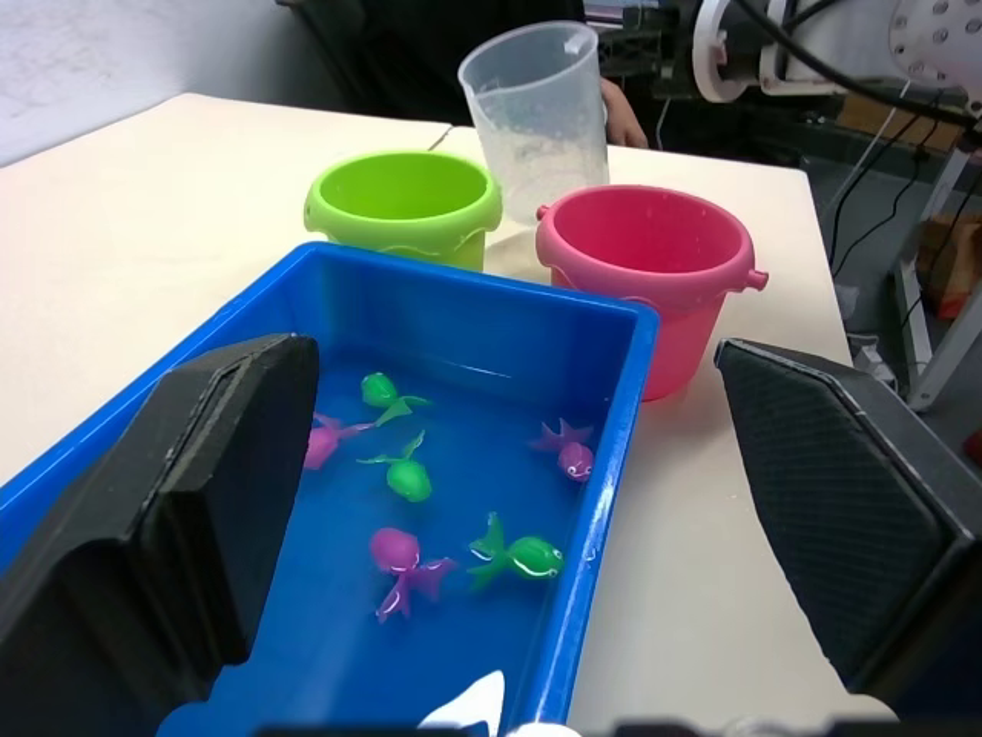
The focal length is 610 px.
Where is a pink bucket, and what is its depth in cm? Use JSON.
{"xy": [663, 249], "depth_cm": 36.6}
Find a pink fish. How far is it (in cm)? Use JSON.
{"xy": [574, 453], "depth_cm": 29.1}
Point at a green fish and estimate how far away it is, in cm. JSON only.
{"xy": [530, 556], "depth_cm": 24.6}
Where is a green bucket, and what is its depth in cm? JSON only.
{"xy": [424, 206], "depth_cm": 41.5}
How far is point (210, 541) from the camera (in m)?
0.062
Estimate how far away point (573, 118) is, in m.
0.388
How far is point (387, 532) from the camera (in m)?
0.254
